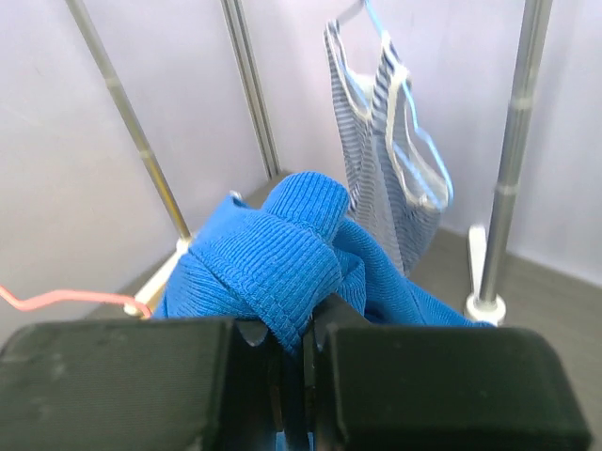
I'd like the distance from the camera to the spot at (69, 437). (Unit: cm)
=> 2.8 centimeters
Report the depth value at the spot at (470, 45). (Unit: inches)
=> 20.7 inches
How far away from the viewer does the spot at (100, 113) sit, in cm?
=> 64.3 centimeters
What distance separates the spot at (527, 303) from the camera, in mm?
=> 592 millimeters
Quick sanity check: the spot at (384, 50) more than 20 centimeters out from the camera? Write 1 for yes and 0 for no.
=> 1
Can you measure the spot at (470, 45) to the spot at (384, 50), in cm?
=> 28.1 centimeters
